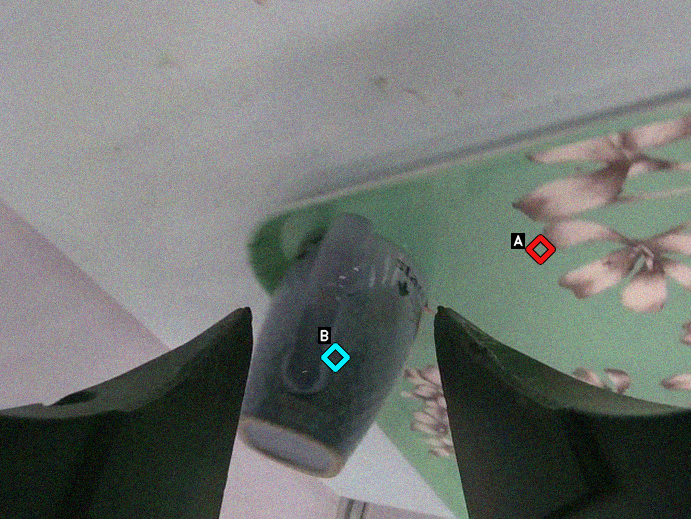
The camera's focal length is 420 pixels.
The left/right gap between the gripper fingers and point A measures 77 mm right.
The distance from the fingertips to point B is 16 mm.
